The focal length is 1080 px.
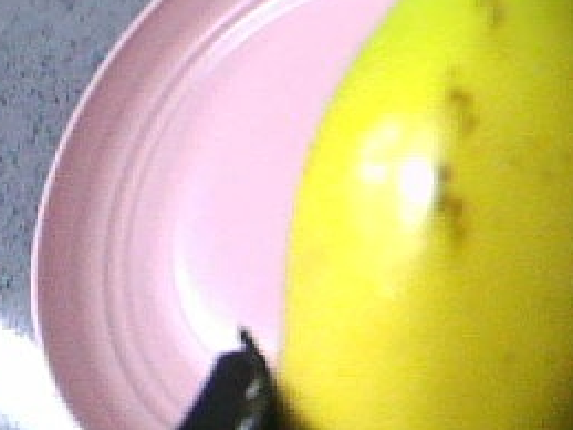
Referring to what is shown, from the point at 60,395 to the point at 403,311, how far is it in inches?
10.73

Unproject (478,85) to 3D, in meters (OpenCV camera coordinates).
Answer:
(0.016, -0.011, 0.091)

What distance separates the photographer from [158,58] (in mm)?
396

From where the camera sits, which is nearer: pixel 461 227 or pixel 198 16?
pixel 461 227

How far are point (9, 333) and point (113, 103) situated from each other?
9.4 cm

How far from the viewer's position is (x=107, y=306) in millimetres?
370

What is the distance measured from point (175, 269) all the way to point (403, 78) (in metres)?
0.282

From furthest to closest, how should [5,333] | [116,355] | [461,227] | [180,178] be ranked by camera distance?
1. [5,333]
2. [180,178]
3. [116,355]
4. [461,227]

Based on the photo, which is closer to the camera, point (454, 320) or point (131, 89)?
point (454, 320)

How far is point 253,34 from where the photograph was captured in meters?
0.388

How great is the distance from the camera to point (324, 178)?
9.8 cm

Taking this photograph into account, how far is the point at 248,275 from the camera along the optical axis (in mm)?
351

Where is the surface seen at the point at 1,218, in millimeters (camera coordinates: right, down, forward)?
(-112, 1, 445)

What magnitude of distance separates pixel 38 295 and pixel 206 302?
0.057 metres

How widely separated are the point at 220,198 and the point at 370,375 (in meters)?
0.282

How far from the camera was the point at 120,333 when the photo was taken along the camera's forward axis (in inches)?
14.32

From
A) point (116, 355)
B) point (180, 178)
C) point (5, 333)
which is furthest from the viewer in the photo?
point (5, 333)

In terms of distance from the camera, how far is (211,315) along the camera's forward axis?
13.93 inches

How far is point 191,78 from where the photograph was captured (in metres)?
0.396

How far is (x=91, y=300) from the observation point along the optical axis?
0.372 metres

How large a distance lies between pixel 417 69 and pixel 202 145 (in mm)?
296

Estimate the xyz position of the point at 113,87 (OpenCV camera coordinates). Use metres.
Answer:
(-0.061, -0.046, 0.395)

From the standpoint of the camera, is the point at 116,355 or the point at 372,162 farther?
the point at 116,355
